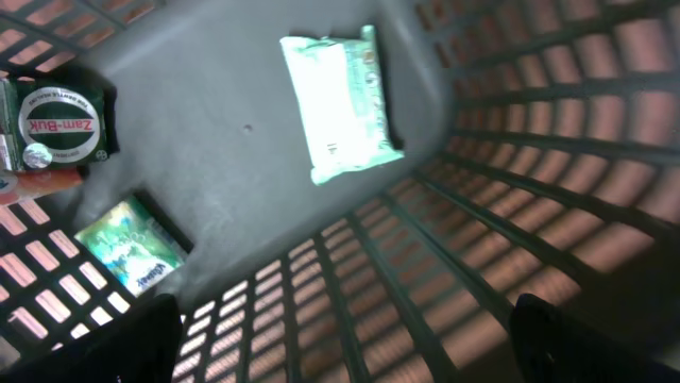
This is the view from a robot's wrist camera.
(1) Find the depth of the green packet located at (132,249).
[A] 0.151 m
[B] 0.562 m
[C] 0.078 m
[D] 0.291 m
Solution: [D]
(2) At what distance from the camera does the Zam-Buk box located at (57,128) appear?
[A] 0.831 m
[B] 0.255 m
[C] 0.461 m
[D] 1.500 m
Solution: [B]
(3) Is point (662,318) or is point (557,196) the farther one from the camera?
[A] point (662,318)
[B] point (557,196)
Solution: [B]
